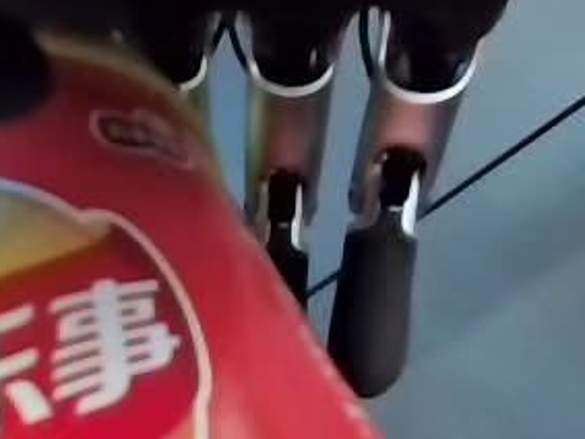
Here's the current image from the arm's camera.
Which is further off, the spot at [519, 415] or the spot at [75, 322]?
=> From the camera's viewpoint, the farther of the spot at [519, 415] and the spot at [75, 322] is the spot at [519, 415].
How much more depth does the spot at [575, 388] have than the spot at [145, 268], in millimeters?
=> The depth of the spot at [575, 388] exceeds that of the spot at [145, 268] by 131 mm.
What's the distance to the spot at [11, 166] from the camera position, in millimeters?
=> The depth of the spot at [11, 166] is 69 mm.
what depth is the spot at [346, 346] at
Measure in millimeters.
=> The spot at [346, 346] sits 119 mm from the camera.
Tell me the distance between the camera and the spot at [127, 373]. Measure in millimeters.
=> The camera is separated from the spot at [127, 373] by 59 mm.
